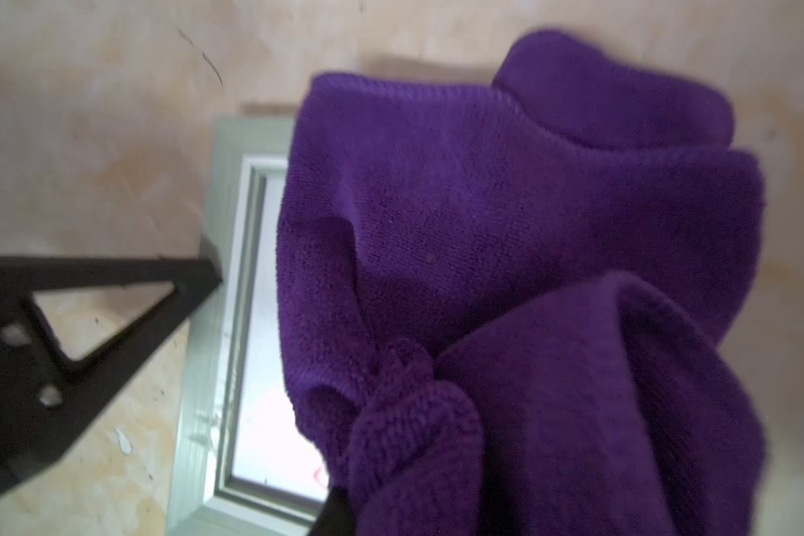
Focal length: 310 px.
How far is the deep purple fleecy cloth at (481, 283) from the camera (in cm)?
10.3
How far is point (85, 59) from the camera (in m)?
0.210
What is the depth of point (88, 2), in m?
0.212
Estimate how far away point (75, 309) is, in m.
0.198
